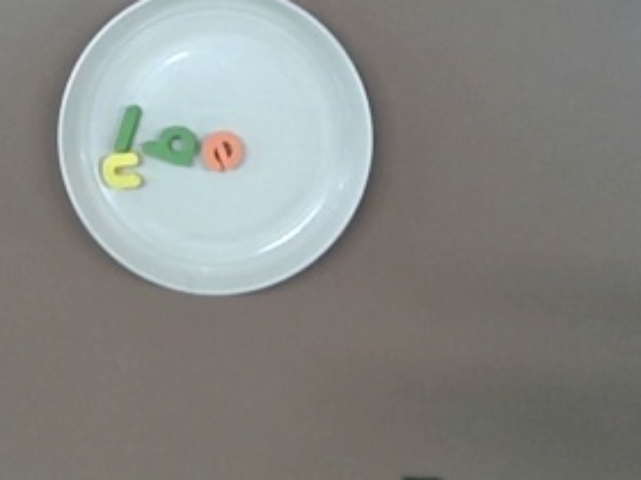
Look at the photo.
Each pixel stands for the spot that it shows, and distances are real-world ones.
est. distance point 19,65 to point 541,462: 442 millimetres.
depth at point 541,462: 634 millimetres.
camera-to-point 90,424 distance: 616 millimetres.
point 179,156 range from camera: 569 millimetres.
